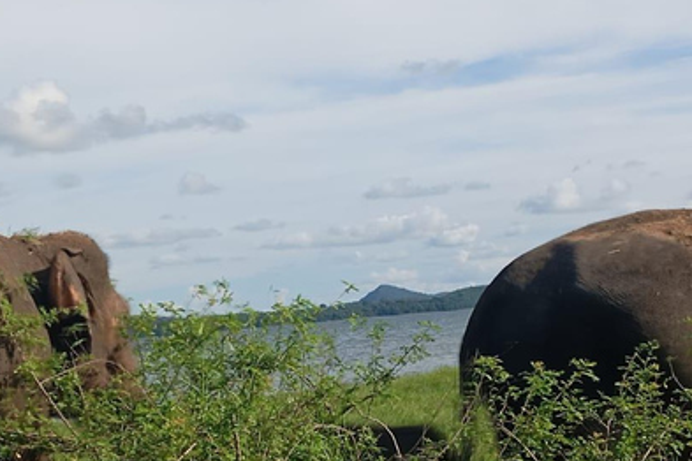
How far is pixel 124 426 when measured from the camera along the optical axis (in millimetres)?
4765

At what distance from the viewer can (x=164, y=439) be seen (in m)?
4.32

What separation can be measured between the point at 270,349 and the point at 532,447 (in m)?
1.46

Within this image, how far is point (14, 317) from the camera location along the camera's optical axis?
5.22 metres

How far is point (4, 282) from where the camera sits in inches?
224

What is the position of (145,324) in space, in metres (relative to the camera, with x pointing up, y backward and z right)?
(-0.37, -4.72, -0.78)

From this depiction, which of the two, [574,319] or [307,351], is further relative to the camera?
[574,319]

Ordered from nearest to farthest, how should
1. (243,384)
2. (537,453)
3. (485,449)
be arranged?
1. (243,384)
2. (537,453)
3. (485,449)

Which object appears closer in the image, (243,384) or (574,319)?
(243,384)

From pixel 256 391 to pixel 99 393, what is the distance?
0.82 meters

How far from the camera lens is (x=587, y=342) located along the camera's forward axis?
700cm

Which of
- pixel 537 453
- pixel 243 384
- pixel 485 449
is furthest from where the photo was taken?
pixel 485 449

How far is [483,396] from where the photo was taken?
21.0ft

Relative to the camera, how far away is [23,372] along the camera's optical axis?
499 cm

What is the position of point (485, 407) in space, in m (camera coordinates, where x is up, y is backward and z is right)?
(-0.84, -5.77, 0.66)

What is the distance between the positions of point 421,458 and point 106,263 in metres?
3.09

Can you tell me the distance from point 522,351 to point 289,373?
266 centimetres

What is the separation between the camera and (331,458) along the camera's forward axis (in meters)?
4.59

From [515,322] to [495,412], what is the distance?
146 centimetres

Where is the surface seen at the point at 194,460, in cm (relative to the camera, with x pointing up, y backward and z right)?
(-82, -428, -54)

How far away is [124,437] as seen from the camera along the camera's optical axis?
4426 mm

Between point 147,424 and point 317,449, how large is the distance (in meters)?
0.65

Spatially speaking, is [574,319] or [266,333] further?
[574,319]
